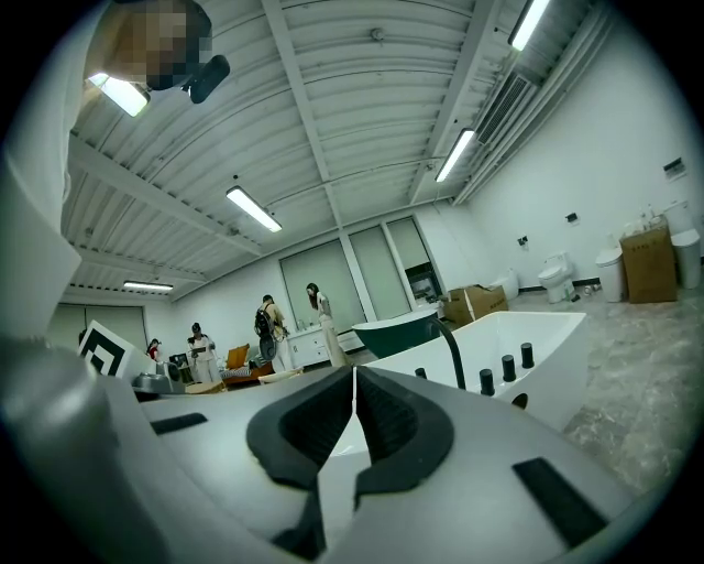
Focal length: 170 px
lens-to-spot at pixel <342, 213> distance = 3.45 m
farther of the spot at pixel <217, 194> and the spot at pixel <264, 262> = the spot at pixel <264, 262>
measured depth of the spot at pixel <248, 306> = 3.59 m
